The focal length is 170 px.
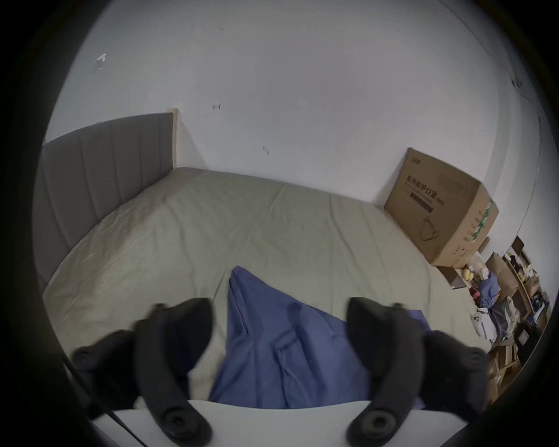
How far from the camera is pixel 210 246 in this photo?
42.8 centimetres

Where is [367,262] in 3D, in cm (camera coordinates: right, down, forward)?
(30.1, 13.4, 50.9)

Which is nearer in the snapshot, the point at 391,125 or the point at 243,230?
the point at 243,230

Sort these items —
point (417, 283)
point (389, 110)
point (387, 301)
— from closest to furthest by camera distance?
point (387, 301)
point (417, 283)
point (389, 110)

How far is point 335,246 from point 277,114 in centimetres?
74.1

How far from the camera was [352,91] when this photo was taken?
0.67 meters

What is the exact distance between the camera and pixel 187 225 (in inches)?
18.64

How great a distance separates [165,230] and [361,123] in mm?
1088

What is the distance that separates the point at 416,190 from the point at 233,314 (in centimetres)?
110.8

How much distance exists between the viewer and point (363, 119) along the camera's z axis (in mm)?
761

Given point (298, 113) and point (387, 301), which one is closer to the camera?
point (387, 301)

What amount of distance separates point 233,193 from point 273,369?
2.190ft

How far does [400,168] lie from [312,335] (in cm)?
117.5

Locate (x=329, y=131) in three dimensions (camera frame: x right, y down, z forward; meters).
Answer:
(0.280, -0.528, 0.820)

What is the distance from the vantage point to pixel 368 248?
0.58 metres

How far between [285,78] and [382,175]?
0.86m

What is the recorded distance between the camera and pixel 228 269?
0.38 meters

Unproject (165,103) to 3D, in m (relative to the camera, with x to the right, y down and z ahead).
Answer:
(-0.700, -0.742, 0.670)

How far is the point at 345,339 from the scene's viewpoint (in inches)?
11.16

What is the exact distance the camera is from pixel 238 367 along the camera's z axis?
20.8 cm

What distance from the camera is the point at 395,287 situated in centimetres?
43.0

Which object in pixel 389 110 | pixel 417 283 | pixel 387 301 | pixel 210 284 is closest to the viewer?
pixel 210 284

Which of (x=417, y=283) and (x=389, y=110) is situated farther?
(x=389, y=110)
